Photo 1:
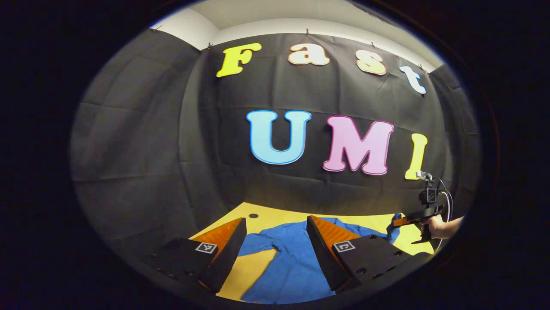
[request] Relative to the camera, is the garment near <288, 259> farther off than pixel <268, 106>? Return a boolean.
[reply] False
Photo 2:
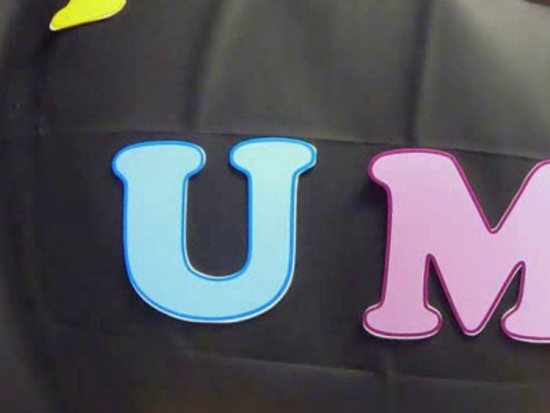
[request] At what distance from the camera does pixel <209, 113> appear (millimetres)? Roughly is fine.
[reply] 734 mm.
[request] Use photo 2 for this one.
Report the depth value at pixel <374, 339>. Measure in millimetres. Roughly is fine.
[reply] 627 mm.
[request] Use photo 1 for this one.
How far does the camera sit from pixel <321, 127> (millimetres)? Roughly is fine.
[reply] 662 mm.
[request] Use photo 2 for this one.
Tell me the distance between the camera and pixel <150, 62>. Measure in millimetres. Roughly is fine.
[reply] 770 mm.
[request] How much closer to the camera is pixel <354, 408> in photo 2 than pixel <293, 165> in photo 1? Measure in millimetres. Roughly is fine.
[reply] 104 mm.
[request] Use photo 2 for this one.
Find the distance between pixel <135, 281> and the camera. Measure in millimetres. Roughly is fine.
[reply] 740 mm.
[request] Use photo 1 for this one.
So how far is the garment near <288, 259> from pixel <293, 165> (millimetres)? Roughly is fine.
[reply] 517 mm.
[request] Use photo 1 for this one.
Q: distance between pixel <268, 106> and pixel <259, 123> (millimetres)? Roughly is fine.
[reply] 120 mm.
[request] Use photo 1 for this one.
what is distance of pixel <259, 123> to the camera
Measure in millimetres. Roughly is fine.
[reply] 727 mm.
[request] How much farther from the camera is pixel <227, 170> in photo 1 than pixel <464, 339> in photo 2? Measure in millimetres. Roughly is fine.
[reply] 273 mm.
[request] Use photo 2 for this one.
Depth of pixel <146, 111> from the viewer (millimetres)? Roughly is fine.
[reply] 761 mm.
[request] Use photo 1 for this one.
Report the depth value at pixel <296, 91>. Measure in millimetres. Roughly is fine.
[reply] 662 mm.
